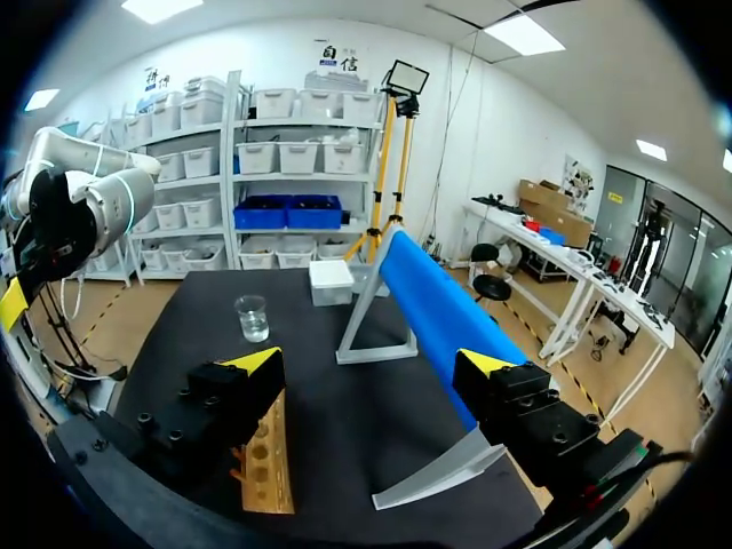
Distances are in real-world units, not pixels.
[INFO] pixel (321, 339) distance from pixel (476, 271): 79.7 in.
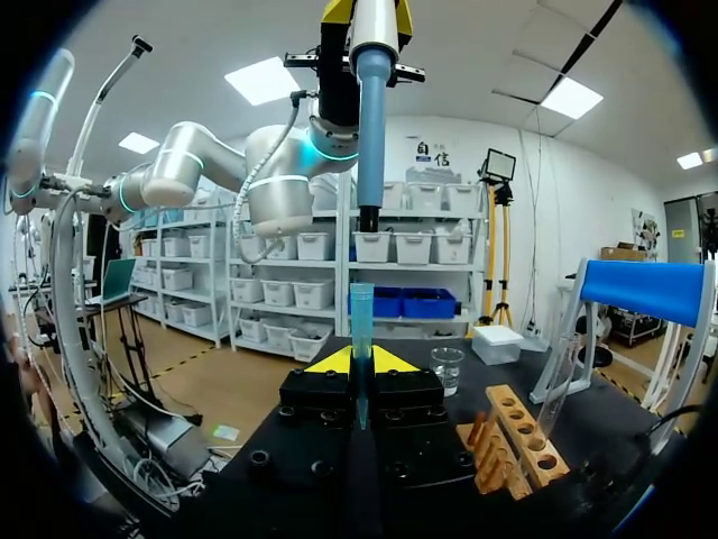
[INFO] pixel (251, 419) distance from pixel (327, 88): 64.0 in.
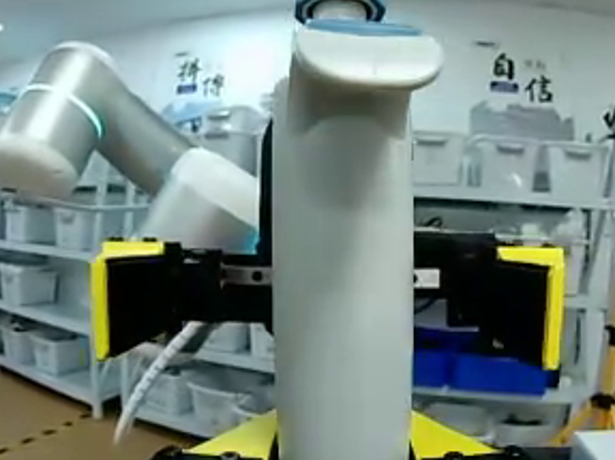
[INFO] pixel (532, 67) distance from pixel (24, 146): 99.9 in.
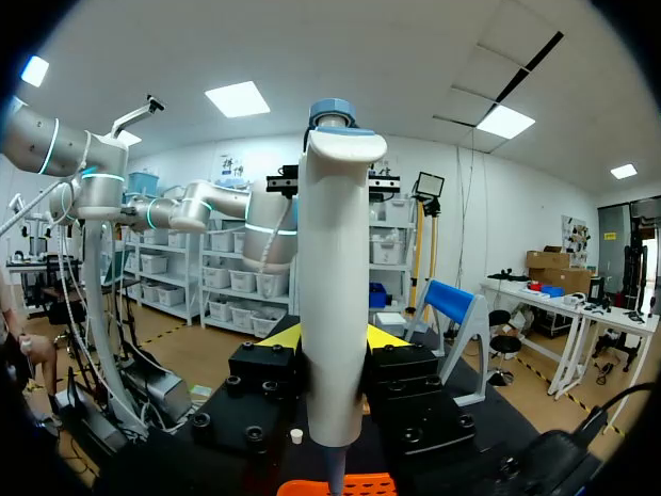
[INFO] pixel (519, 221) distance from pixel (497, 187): 25.9 in.
